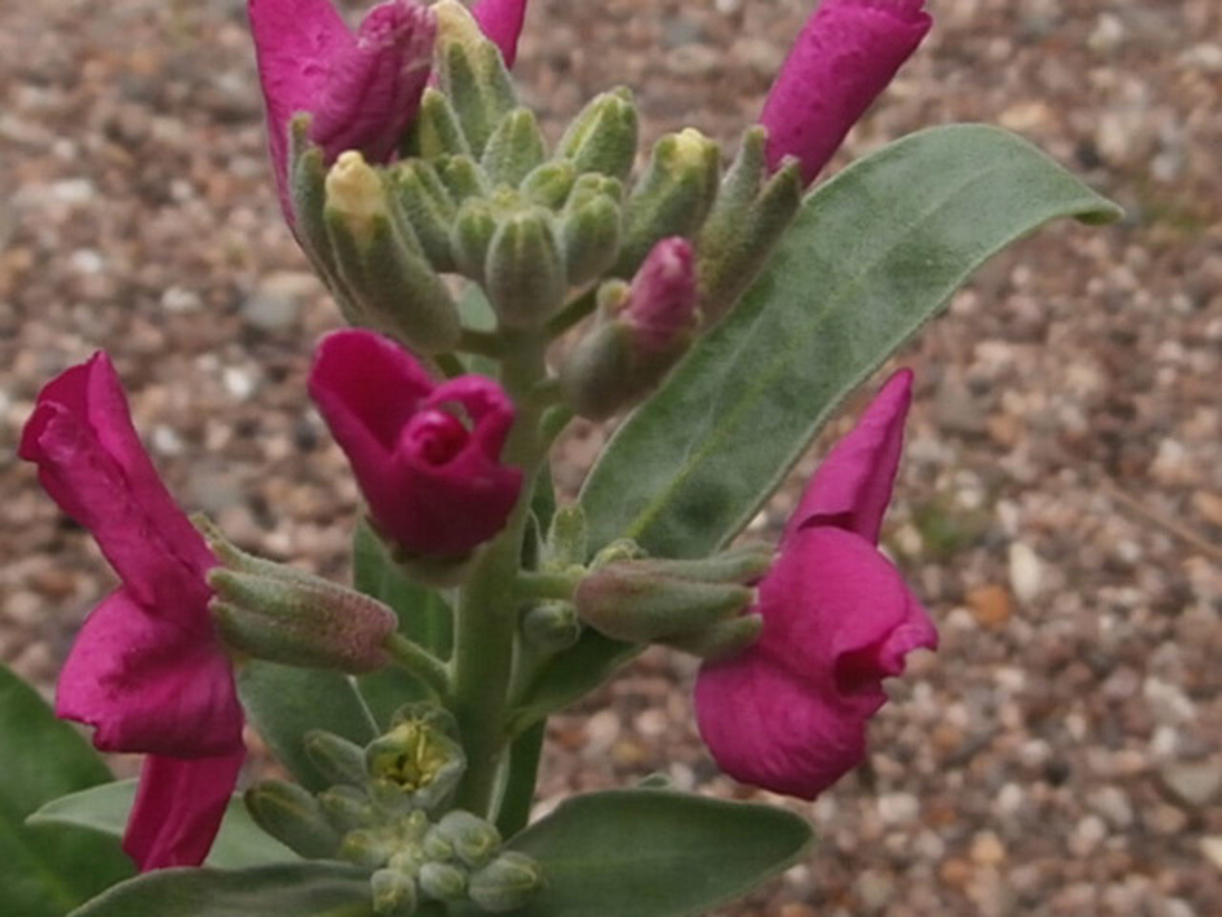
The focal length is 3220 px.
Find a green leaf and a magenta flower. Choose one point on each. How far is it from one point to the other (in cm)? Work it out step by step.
Green leaf: at (821, 327), depth ~ 20.8 cm
Magenta flower: at (140, 621), depth ~ 17.4 cm
Gap in the image plane ~ 4.3 cm
Depth gap = 20.8 - 17.4 = 3.4 cm
Total distance = sqrt(gap in the image plane**2 + depth gap**2) = sqrt(4.3**2 + 3.4**2) = 5.5 cm
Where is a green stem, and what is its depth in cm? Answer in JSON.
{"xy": [497, 604], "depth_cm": 19.4}
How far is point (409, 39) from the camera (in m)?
0.174
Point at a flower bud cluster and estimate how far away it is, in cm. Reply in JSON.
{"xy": [400, 820], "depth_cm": 19.4}
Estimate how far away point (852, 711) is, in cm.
17.3
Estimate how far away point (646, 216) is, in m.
0.179
